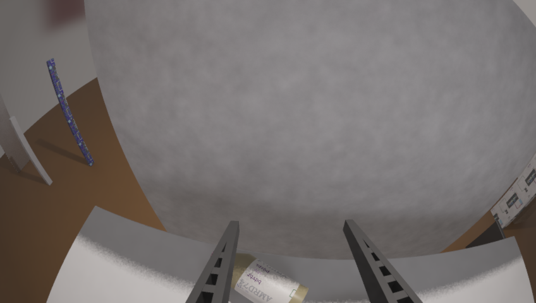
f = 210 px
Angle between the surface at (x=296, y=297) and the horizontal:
4 degrees
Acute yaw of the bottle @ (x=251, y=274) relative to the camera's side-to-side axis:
33 degrees
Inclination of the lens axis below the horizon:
40 degrees
